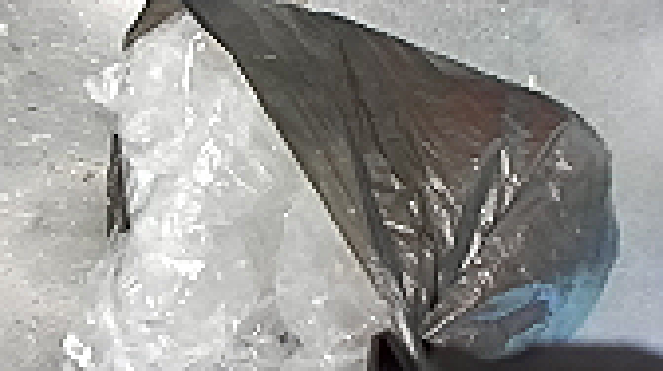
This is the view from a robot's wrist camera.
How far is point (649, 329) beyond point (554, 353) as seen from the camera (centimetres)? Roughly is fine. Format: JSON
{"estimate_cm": 64}

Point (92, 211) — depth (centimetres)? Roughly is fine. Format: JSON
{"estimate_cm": 29}

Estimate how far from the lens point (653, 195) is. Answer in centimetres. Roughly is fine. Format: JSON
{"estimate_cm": 73}

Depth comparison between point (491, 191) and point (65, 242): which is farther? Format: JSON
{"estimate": "point (65, 242)"}

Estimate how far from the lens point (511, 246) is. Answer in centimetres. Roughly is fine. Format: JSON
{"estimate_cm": 13}

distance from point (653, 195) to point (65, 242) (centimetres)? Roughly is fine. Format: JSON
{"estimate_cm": 97}

